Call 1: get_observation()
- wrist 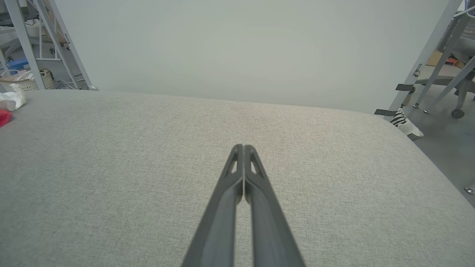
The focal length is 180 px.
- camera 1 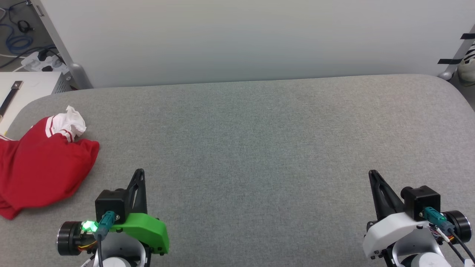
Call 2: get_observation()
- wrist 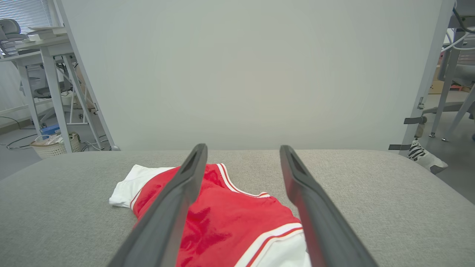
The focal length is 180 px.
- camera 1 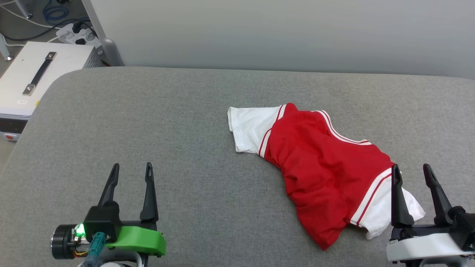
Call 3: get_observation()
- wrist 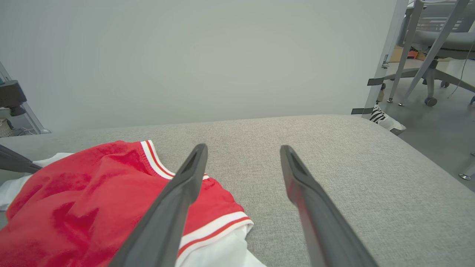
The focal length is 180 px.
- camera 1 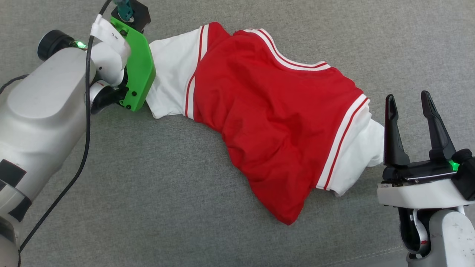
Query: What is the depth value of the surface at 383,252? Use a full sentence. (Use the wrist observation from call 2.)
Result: The depth of the surface at 383,252 is 8.4 inches.
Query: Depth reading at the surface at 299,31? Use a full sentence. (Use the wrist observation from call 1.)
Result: The surface at 299,31 sits 19.9 inches from the camera.
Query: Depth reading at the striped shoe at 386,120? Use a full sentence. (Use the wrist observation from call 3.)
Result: Along the camera's viewing axis, the striped shoe at 386,120 is 28.3 inches out.
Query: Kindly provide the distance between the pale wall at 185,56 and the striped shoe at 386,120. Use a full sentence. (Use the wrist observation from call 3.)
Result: The Euclidean distance from the pale wall at 185,56 to the striped shoe at 386,120 measures 31.3 inches.
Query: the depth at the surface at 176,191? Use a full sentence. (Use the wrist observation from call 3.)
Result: Measured from the camera, the surface at 176,191 is 3.0 inches away.
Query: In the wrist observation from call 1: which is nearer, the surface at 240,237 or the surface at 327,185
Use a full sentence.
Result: Comparing the surface at 240,237 and the surface at 327,185, the smaller distance from the camera belongs to the surface at 240,237.
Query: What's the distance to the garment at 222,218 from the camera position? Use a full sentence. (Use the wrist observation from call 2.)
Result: The z-distance from the camera to the garment at 222,218 is 8.6 inches.
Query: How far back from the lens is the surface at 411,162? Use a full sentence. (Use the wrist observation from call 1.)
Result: Relative to the camera, the surface at 411,162 sits at a depth of 12.4 inches.
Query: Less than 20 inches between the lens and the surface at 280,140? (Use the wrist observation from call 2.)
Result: no
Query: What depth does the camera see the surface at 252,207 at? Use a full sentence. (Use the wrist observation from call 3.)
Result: The camera's distance to the surface at 252,207 comes out to 7.9 inches.
